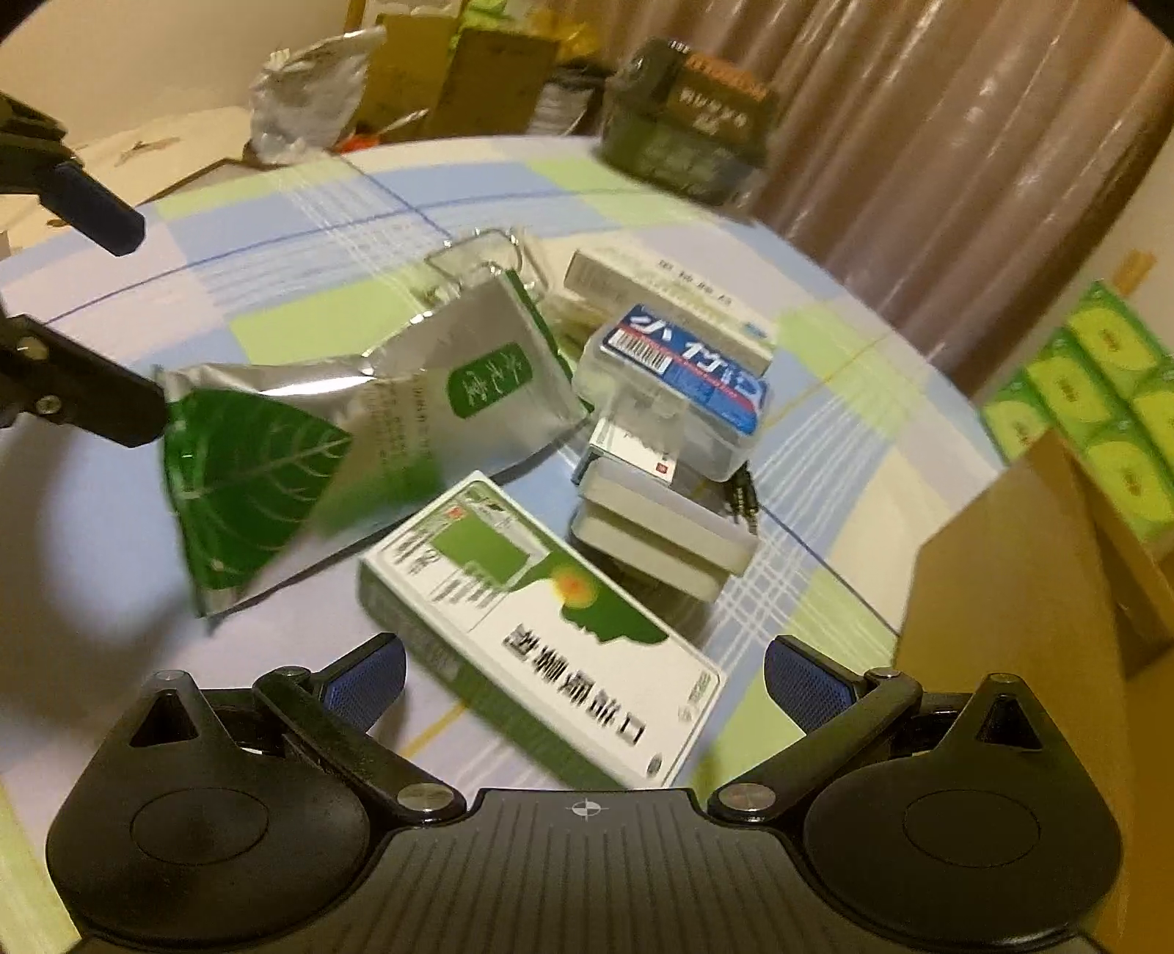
<question>How much is the width of the cardboard box at (548, 650)?</question>
<answer>Close to 5.9 cm.</answer>
<question>what depth is the foil pouch at (287, 465) at</question>
<answer>I'd say 15.5 cm.</answer>
